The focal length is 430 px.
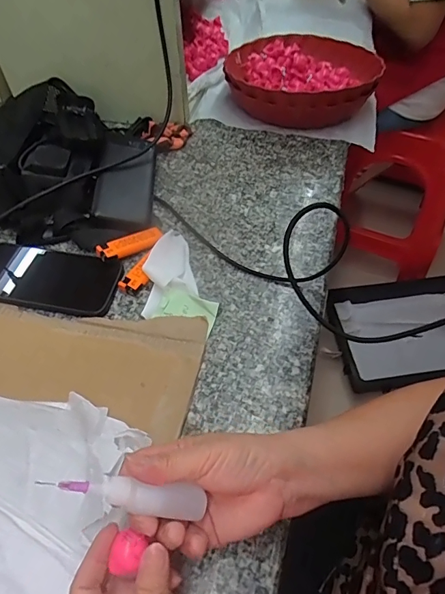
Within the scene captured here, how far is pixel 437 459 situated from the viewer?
254 millimetres

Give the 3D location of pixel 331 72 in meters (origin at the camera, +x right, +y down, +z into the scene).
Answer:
(0.188, -0.388, 0.740)

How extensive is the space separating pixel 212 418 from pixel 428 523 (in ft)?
0.660

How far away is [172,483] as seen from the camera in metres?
0.276

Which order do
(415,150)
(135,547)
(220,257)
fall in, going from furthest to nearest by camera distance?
1. (415,150)
2. (220,257)
3. (135,547)

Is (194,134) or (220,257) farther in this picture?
(194,134)

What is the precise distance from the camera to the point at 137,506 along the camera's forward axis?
266 mm

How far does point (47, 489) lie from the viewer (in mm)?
348

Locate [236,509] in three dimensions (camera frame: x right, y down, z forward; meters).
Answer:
(0.010, 0.146, 0.294)

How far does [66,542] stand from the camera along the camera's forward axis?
0.327m

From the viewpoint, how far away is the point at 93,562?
0.886ft

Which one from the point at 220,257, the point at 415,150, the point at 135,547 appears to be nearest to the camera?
the point at 135,547

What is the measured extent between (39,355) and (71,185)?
22.8cm

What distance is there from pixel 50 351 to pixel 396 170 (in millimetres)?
1384

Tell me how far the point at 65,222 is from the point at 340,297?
37.38 inches

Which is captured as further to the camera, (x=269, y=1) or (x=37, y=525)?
(x=269, y=1)

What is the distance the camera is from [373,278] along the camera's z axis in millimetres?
1420

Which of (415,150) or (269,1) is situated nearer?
(269,1)

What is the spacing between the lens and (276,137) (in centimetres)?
67.6

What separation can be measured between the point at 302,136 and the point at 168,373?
0.448m

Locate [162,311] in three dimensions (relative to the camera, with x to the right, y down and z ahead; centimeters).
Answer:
(-6.6, 1.6, 46.6)

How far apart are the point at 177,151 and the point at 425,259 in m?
1.030

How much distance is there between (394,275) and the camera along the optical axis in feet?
4.656
